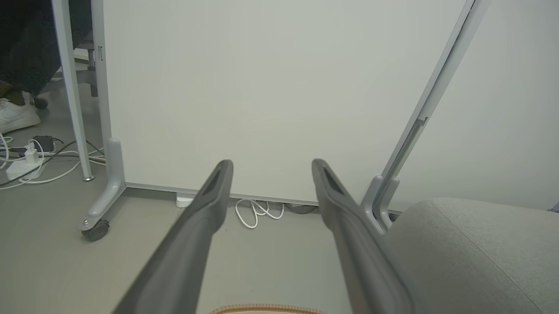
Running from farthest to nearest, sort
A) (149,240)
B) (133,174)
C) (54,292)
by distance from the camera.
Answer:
1. (133,174)
2. (149,240)
3. (54,292)

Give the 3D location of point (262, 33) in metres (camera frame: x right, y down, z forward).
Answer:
(-0.047, -0.315, 0.575)

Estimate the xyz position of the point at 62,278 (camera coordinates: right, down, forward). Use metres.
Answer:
(-0.543, 0.321, 0.494)

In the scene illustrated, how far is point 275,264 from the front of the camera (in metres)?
0.675

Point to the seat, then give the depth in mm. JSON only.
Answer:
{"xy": [475, 248], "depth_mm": 429}

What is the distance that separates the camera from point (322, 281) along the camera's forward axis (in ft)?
2.143

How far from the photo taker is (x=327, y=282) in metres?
0.655

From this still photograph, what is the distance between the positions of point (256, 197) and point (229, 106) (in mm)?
371

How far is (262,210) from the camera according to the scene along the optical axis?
34.28 inches

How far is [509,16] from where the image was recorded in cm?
61.1

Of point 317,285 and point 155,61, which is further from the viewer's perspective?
point 317,285

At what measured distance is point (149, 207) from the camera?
2.489ft

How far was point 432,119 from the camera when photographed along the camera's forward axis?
2.484 feet

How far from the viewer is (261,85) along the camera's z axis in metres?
0.639

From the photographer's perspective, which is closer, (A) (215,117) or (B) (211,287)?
(B) (211,287)

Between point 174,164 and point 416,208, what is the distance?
766mm

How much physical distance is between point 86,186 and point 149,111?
45.0 centimetres

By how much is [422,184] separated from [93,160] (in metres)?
1.447
